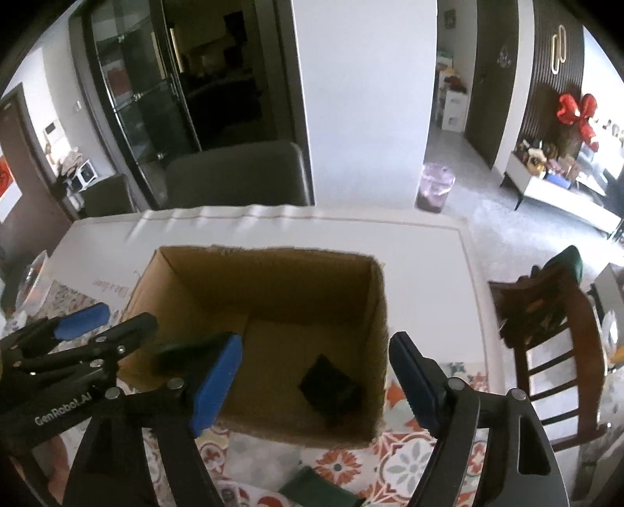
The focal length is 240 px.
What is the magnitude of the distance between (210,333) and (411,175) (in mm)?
1225

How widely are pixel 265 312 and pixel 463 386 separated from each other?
261 millimetres

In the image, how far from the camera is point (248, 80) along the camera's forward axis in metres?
1.021

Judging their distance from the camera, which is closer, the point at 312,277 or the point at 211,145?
the point at 312,277

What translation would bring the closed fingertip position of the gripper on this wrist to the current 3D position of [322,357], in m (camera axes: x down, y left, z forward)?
(0.067, -0.007, 0.139)

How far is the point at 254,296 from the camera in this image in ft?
0.887

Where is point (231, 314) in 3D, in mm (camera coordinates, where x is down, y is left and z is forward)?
(64, 119, 320)

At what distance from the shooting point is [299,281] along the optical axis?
0.232 m

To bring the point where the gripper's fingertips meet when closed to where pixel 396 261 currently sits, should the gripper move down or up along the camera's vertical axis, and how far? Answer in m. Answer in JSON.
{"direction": "up", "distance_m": 0.048}

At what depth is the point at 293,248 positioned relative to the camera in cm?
20.8

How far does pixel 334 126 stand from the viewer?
1002 mm

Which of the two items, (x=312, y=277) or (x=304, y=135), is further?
(x=304, y=135)

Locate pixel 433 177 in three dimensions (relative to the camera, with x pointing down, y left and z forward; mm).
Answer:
(-588, -758, 1339)

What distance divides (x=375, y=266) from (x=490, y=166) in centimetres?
270.3

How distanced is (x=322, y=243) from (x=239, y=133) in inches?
51.82

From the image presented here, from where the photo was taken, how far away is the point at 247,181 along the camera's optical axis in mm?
487

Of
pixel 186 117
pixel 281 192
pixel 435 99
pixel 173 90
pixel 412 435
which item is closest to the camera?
pixel 412 435

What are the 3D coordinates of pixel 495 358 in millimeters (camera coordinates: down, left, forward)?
(128, -254, 253)

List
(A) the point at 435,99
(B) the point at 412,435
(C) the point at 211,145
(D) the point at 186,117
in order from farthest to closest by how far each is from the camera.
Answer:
(A) the point at 435,99 > (C) the point at 211,145 > (D) the point at 186,117 > (B) the point at 412,435

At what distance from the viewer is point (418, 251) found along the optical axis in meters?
0.381

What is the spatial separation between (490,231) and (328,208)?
5.000 ft

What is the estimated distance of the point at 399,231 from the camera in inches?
16.22

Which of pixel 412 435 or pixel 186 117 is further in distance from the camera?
pixel 186 117

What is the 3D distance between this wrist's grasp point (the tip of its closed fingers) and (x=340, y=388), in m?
0.145

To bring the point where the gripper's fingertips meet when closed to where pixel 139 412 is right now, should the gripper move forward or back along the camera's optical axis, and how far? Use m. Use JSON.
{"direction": "back", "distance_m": 0.075}

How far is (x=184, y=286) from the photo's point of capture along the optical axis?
27.3 cm

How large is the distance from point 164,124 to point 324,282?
161.8 centimetres
